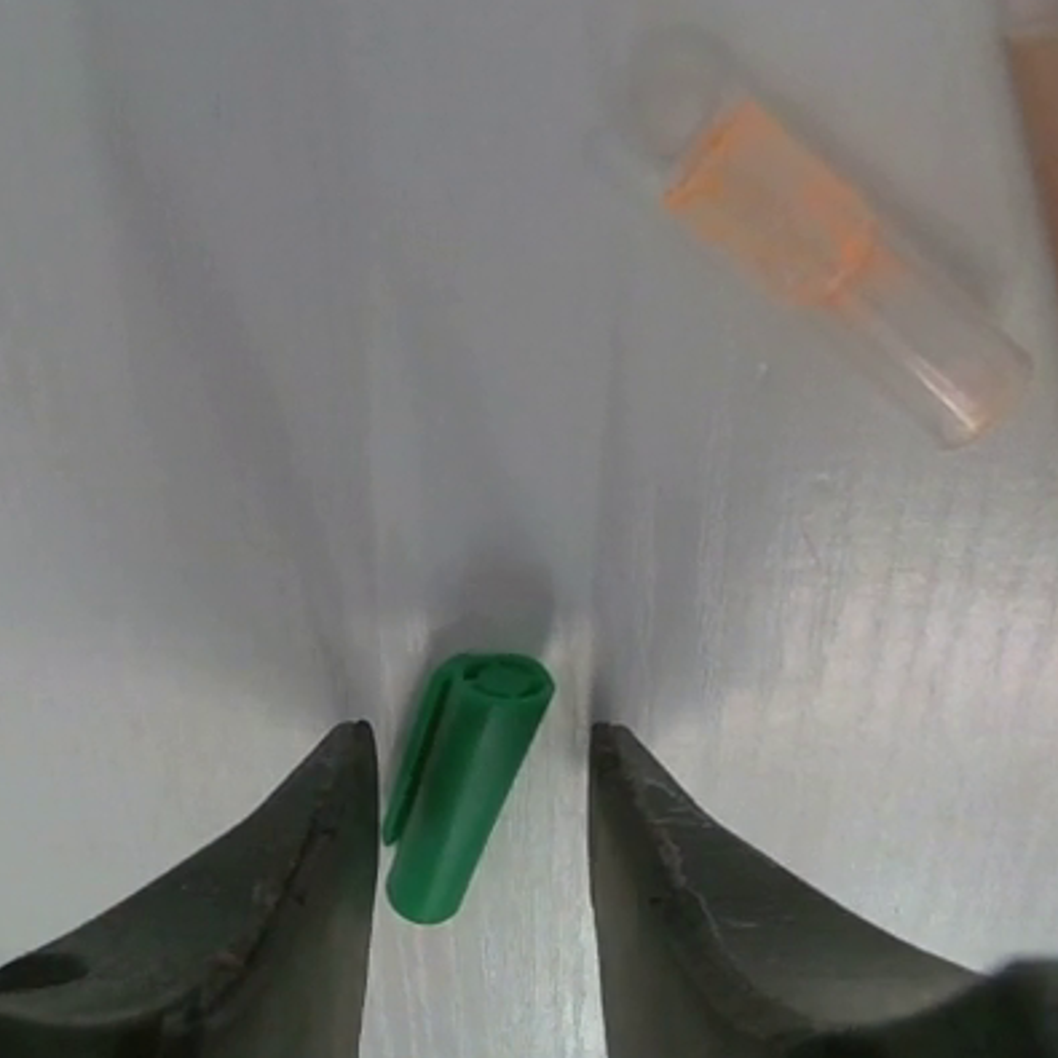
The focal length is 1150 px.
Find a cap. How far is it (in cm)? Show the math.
Pixel: (751, 188)
Edge pixels: (632, 67), (990, 425)
Size in the image = sqrt((990 - 632)^2 + (425 - 67)^2) = 506 px
Physical size ≈ 5.3 cm
Distance from the camera = focal length * physical size / size in the image = 1150 * 5.3 / 506 = 12.0 cm
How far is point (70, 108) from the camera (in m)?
0.115
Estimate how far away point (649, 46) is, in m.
0.108
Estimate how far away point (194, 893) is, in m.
0.090
